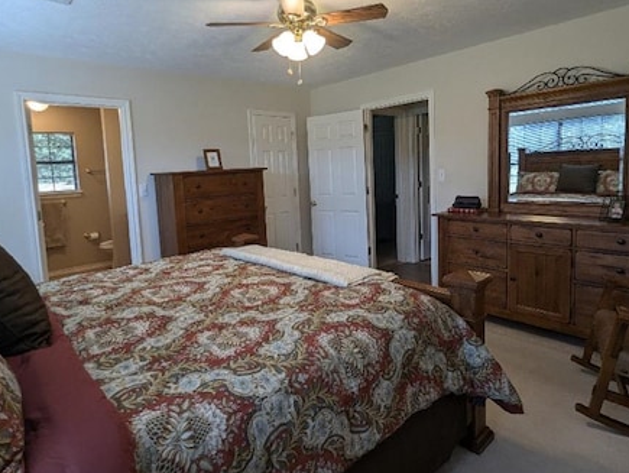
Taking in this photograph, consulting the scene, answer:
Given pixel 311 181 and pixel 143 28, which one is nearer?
pixel 143 28

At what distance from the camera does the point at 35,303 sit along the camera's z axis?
1384 millimetres

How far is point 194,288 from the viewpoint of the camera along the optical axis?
2.05m

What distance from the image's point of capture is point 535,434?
2205 mm

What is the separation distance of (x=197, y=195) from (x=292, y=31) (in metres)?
2.00

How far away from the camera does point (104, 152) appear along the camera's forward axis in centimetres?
508

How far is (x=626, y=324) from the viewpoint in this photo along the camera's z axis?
2.12 metres

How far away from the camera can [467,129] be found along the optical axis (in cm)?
385

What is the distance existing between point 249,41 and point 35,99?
1.87 m

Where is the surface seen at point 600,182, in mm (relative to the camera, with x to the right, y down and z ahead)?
(2167, -425, 3192)

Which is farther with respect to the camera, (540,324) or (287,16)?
(540,324)

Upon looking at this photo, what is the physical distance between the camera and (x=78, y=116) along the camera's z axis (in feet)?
16.6

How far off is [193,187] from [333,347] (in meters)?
2.76

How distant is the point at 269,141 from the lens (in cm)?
486

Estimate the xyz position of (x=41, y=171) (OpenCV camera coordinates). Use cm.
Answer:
(-353, -84, 493)

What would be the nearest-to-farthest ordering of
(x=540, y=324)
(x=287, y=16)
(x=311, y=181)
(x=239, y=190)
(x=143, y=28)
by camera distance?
1. (x=287, y=16)
2. (x=143, y=28)
3. (x=540, y=324)
4. (x=239, y=190)
5. (x=311, y=181)

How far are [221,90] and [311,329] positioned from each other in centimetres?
359

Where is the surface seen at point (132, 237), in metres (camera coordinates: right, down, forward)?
(-1.80, 0.00, 3.87)

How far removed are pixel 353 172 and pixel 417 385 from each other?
11.1 ft

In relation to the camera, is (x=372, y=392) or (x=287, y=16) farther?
(x=287, y=16)

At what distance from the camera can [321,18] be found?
84.6 inches

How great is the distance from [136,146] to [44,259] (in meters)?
1.28

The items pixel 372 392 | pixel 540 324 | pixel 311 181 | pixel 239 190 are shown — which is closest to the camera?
pixel 372 392
